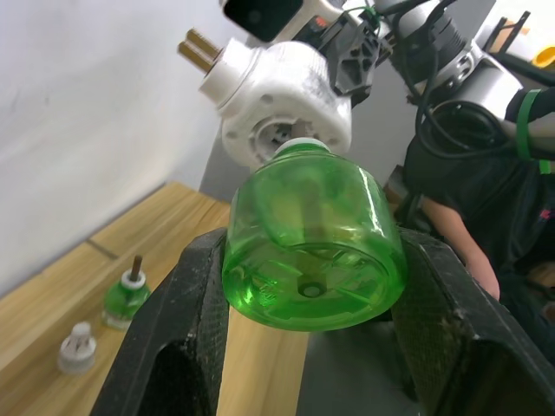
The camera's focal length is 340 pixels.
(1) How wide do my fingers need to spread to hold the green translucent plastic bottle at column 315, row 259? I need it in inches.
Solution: 1.6
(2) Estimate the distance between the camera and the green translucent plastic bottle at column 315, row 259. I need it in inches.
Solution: 3.0
